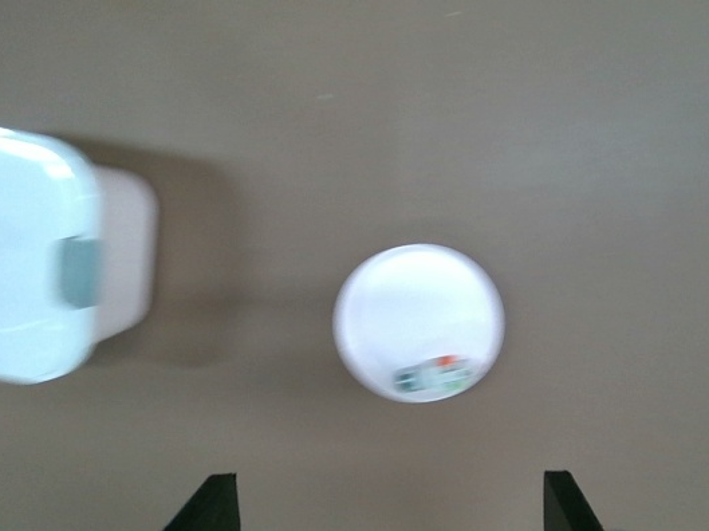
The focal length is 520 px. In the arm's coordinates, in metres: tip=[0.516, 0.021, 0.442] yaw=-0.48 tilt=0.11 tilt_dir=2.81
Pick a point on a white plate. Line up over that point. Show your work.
White plate: pixel (420, 318)
Where the gripper would land: (454, 293)
Error right in the image ≈ -0.041 m
Error up in the image ≈ -0.030 m
Image right, in the arm's axes = (cos(yaw), sin(yaw)) = (cos(-0.48), sin(-0.48)) = (0.887, -0.462)
Image up, in the arm's axes = (-sin(yaw), cos(yaw)) = (0.462, 0.887)
Move = error right · image right + error up · image up = -0.041 · (0.887, -0.462) + (-0.030) · (0.462, 0.887) = (-0.050, -0.008) m
New position = tip + move = (0.516, 0.021) + (-0.050, -0.008) = (0.466, 0.013) m
Length of the move = √((-0.050)² + (-0.008)²) = 0.051 m
Lined up to begin with (within 0.02 m)? 0.051 ≥ 0.02, so no
